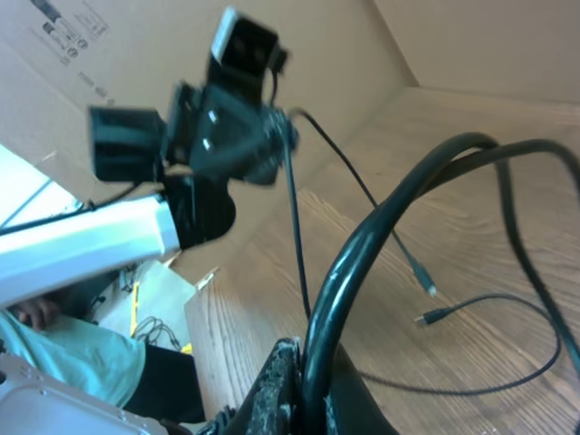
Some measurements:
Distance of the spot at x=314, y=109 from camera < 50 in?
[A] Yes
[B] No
A
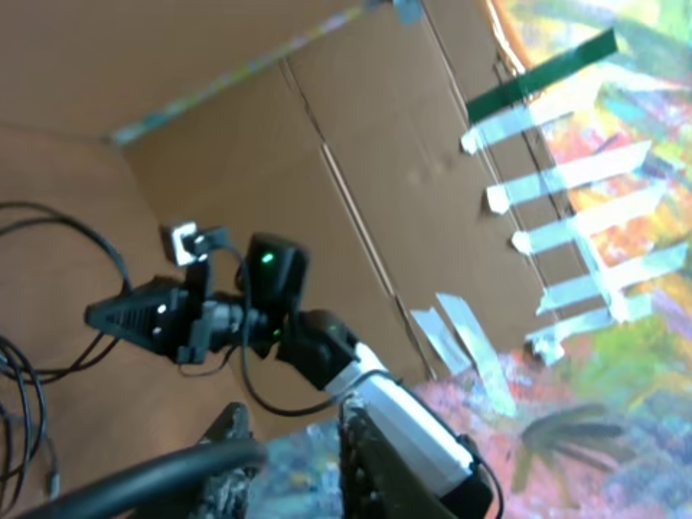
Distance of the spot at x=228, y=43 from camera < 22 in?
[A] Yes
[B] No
B
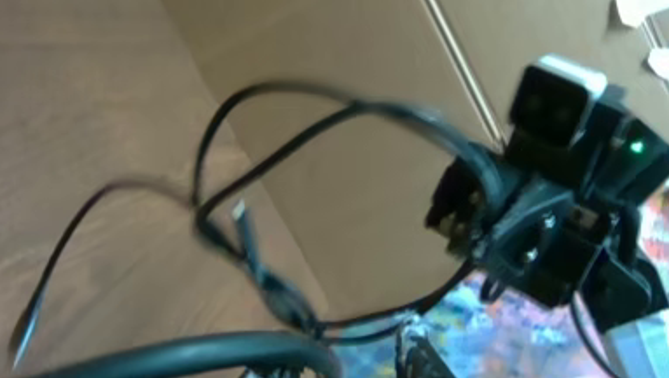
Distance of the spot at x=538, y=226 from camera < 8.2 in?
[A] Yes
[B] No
B
